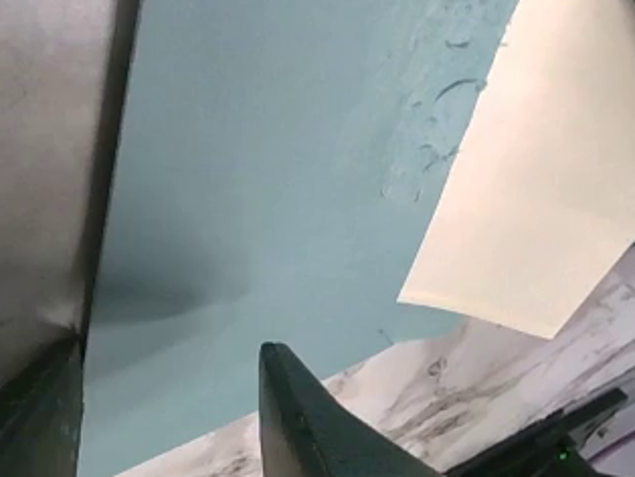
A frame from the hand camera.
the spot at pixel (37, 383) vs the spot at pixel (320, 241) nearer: spot at pixel (37, 383)
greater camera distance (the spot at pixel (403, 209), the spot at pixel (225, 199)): spot at pixel (403, 209)
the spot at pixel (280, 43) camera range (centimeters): 12.4
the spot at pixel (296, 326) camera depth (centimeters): 18.7
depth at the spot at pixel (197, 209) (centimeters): 13.8
